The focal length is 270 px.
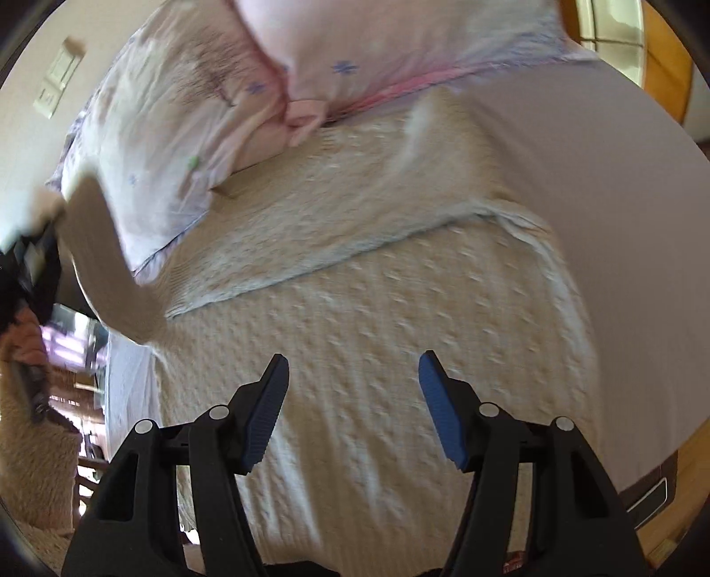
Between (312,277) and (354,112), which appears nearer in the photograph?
(312,277)

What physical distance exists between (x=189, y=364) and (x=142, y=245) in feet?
0.946

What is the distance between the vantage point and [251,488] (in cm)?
17.8

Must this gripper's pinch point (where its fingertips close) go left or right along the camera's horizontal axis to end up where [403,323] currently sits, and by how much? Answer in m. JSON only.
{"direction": "right", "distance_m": 0.035}

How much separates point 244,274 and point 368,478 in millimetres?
216

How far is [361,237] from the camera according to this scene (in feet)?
0.692

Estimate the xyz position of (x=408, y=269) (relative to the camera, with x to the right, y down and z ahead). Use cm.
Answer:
(4.2, -1.9, 19.2)

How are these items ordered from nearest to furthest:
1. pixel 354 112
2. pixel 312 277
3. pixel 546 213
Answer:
pixel 546 213 → pixel 312 277 → pixel 354 112

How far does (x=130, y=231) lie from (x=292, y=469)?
17.87 inches

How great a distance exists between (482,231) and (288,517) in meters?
0.264

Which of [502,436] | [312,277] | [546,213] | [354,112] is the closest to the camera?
[502,436]

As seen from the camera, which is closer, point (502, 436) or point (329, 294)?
point (502, 436)

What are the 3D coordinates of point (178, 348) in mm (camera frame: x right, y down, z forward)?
(-209, 63, 281)

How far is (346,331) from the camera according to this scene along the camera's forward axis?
19.8cm

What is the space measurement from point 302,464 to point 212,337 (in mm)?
159

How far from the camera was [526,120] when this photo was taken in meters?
0.185

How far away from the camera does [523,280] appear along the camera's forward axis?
15.5 centimetres

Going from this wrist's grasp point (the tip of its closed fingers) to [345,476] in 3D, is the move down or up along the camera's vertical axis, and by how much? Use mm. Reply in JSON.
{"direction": "down", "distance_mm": 85}

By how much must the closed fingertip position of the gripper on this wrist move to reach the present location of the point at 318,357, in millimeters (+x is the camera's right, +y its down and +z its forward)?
(-24, 9, 69)

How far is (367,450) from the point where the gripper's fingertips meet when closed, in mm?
71

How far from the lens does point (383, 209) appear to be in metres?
0.211

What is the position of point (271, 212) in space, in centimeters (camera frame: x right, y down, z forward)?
(-8.4, -9.0, 27.3)

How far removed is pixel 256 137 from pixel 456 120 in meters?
0.245

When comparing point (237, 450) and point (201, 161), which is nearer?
point (237, 450)

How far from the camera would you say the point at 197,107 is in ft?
0.821

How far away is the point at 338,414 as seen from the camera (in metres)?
0.175

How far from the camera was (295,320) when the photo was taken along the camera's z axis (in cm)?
21.8
